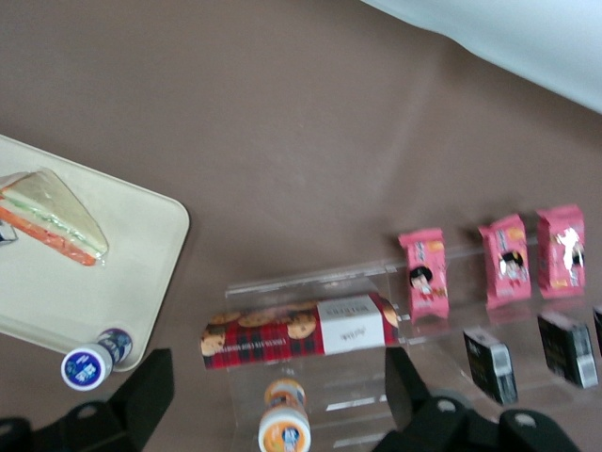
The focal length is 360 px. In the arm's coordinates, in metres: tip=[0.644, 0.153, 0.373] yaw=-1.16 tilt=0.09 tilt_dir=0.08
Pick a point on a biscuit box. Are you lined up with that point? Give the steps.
Biscuit box: at (296, 329)
Spot straight below the gripper: (293, 250)
Offset right in the image ≈ 0.003 m
Offset up in the image ≈ -0.081 m
Image right, in the arm's axes = (cos(yaw), sin(yaw)) = (cos(-1.16), sin(-1.16)) = (0.399, -0.917)
Image up, in the arm's axes = (-sin(yaw), cos(yaw)) = (0.917, 0.399)
Move = offset right × image right + offset up × image up = 0.003 × (0.399, -0.917) + (-0.081) × (0.917, 0.399) = (-0.073, -0.035) m
New position = tip + move = (0.644, 0.153) + (-0.073, -0.035) = (0.571, 0.118) m
Distance to move = √((-0.073)² + (-0.035)²) = 0.081 m
Lined up (within 0.02 m)? 0.081 ≥ 0.02, so no
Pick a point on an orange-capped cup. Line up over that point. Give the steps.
Orange-capped cup: at (283, 428)
Spot straight below the gripper: (293, 250)
Offset right in the image ≈ -0.013 m
Offset up in the image ≈ -0.168 m
Image right, in the arm's axes = (cos(yaw), sin(yaw)) = (cos(-1.16), sin(-1.16)) = (0.399, -0.917)
Image up, in the arm's axes = (-sin(yaw), cos(yaw)) = (0.917, 0.399)
Move = offset right × image right + offset up × image up = -0.013 × (0.399, -0.917) + (-0.168) × (0.917, 0.399) = (-0.159, -0.055) m
New position = tip + move = (0.644, 0.153) + (-0.159, -0.055) = (0.485, 0.098) m
Distance to move = √((-0.159)² + (-0.055)²) = 0.168 m
Lined up before the move (within 0.02 m)? 0.168 ≥ 0.02, so no
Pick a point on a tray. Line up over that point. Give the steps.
Tray: at (142, 274)
Spot straight below the gripper: (293, 250)
Offset right in the image ≈ -0.222 m
Offset up in the image ≈ -0.029 m
Image right, in the arm's axes = (cos(yaw), sin(yaw)) = (cos(-1.16), sin(-1.16)) = (0.399, -0.917)
Image up, in the arm's axes = (-sin(yaw), cos(yaw)) = (0.917, 0.399)
Move = offset right × image right + offset up × image up = -0.222 × (0.399, -0.917) + (-0.029) × (0.917, 0.399) = (-0.115, 0.192) m
New position = tip + move = (0.644, 0.153) + (-0.115, 0.192) = (0.529, 0.345) m
Distance to move = √((-0.115)² + 0.192²) = 0.224 m
Lined up before the move (within 0.02 m)? 0.224 ≥ 0.02, so no
